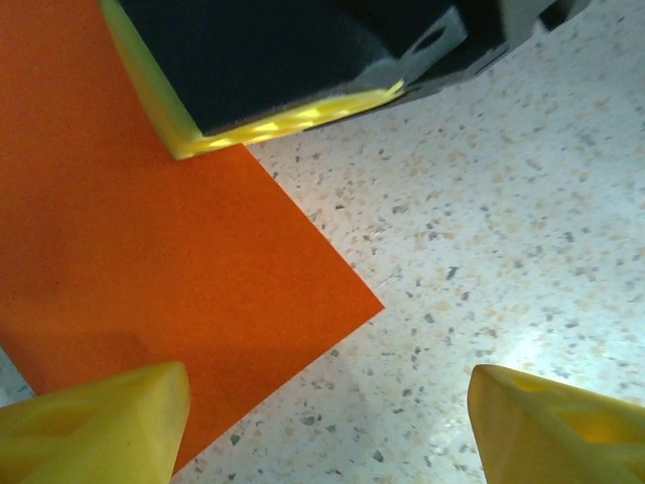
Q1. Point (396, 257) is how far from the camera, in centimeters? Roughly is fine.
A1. It's 14 cm away.

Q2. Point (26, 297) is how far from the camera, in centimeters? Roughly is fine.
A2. It's 12 cm away.

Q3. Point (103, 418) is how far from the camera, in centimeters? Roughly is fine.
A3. It's 7 cm away.

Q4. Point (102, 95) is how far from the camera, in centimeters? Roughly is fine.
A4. It's 13 cm away.

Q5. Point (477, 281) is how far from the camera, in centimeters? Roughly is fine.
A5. It's 14 cm away.

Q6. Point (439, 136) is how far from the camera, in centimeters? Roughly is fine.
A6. It's 15 cm away.

